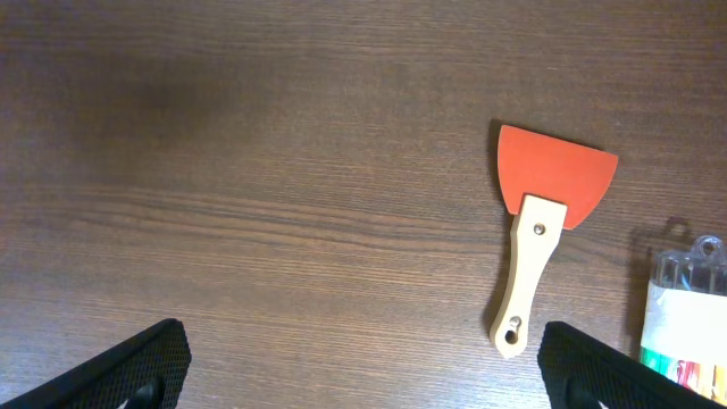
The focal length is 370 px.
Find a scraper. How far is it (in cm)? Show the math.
Location: (557, 174)
Opposite edges: (502, 353), (560, 140)
Apparent size = sqrt((560 - 502)**2 + (353 - 140)**2) = 221 px
True size ~ 17.9 cm
Distance = focal length * true size / apparent size = 370 * 17.9 / 221 = 30.0 cm
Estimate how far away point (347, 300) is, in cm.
31.1
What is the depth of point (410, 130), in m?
0.327
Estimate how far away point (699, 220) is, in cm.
30.6
